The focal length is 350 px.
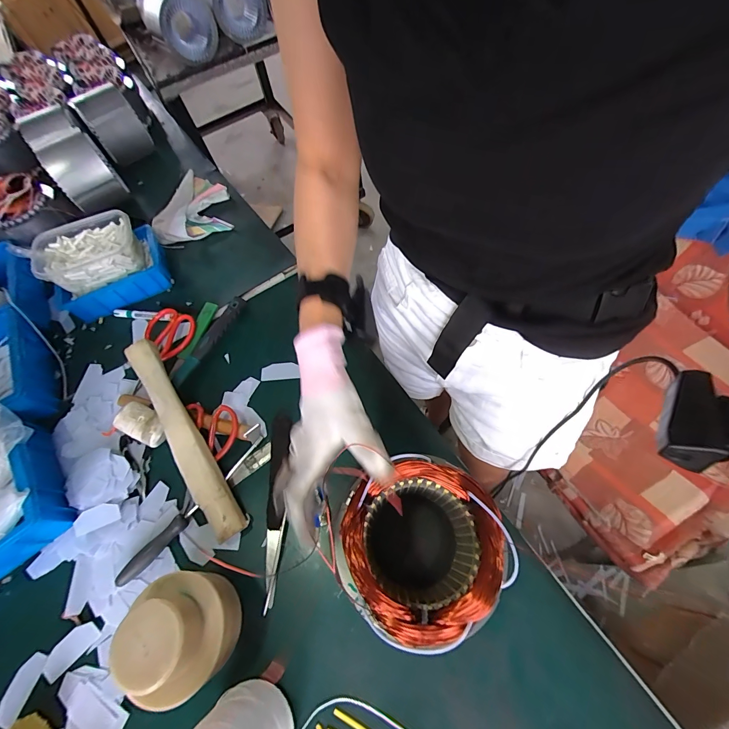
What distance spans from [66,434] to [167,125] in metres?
0.911

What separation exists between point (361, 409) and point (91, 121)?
103.1cm

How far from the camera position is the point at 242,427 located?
1.747 ft

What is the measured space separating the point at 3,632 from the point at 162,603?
11.06 inches

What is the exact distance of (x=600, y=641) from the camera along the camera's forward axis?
0.396 meters

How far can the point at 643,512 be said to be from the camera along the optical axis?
0.599 metres

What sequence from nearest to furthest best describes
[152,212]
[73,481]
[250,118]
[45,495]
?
[45,495], [73,481], [152,212], [250,118]

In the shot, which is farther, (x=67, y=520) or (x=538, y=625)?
(x=67, y=520)

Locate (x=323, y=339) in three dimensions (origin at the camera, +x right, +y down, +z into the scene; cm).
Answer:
(-3.8, -2.3, 31.1)

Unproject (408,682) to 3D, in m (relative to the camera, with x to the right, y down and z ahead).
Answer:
(0.048, 0.350, 0.389)

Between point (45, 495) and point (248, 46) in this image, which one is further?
point (248, 46)

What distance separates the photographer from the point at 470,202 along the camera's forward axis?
0.218 m

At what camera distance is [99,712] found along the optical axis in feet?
1.294

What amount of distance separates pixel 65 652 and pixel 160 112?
1243 mm

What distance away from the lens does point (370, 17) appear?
17.2cm

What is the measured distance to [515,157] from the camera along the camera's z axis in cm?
18.4

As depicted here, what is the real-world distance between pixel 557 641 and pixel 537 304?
0.374 m

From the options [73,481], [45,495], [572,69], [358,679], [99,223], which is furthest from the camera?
[99,223]

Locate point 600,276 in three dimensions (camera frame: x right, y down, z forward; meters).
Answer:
(0.188, -0.071, 0.278)

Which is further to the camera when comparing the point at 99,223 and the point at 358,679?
the point at 99,223

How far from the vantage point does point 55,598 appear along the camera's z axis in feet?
1.487

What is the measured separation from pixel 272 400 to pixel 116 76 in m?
1.079

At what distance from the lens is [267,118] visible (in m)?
1.960
